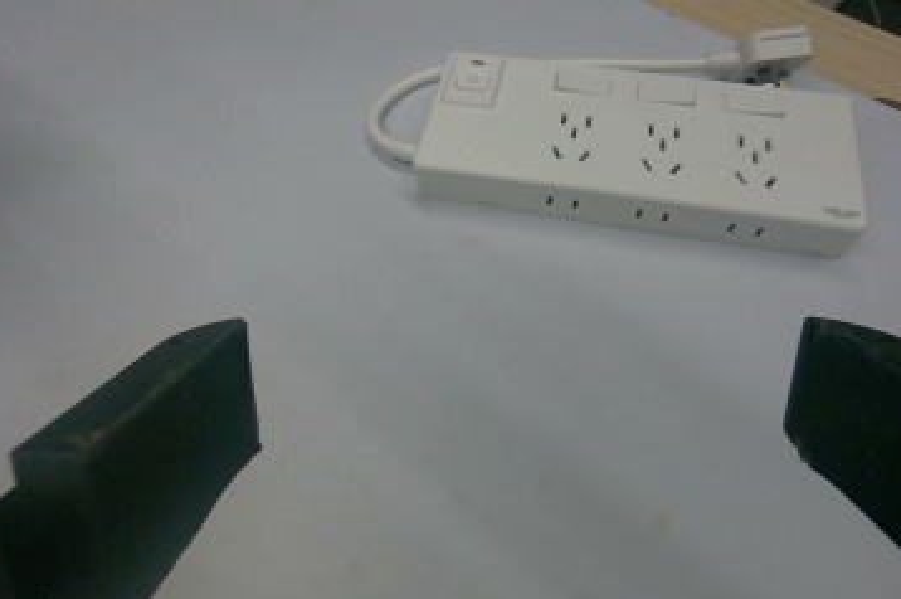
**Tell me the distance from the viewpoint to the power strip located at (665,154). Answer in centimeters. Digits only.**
26.5

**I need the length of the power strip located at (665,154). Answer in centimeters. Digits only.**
21.0

